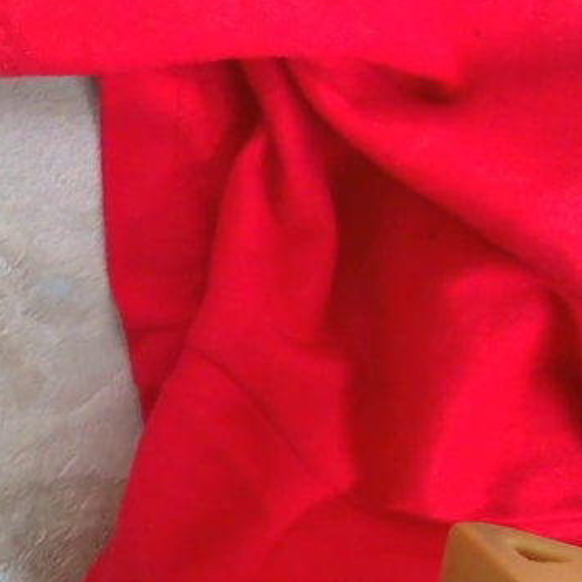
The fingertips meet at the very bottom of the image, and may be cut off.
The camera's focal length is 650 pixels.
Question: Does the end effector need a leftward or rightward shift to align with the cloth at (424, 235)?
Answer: My answer: right.

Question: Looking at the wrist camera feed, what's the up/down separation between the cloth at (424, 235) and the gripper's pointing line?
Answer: Should be 3.2 cm up.

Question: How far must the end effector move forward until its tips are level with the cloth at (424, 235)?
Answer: 5.0 cm along the approach axis.

